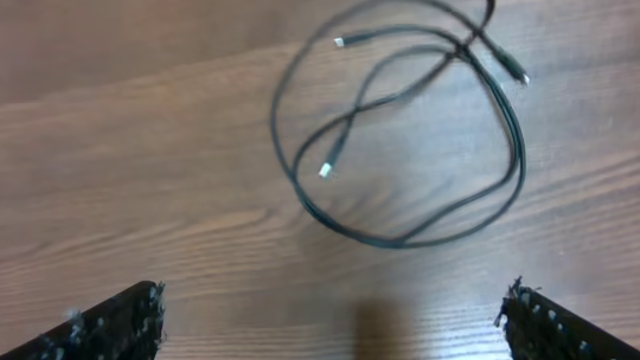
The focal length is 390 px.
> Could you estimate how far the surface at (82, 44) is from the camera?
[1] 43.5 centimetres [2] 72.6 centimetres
1
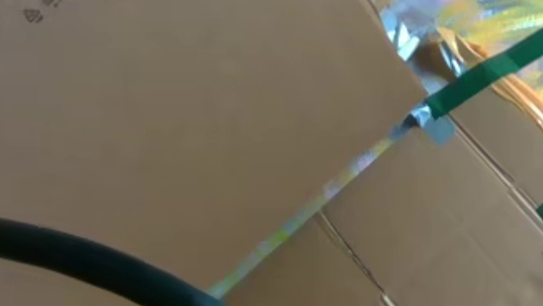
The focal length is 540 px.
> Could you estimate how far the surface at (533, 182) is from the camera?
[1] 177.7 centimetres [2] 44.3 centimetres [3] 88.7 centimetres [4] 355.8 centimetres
3
